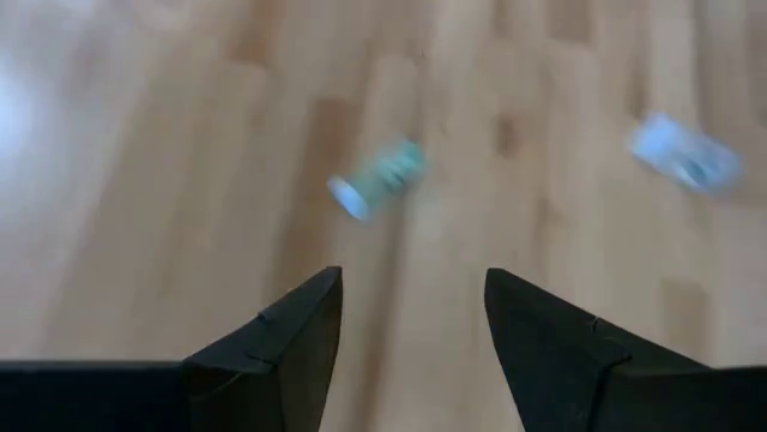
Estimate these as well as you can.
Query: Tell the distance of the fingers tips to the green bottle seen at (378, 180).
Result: 16.8 cm.
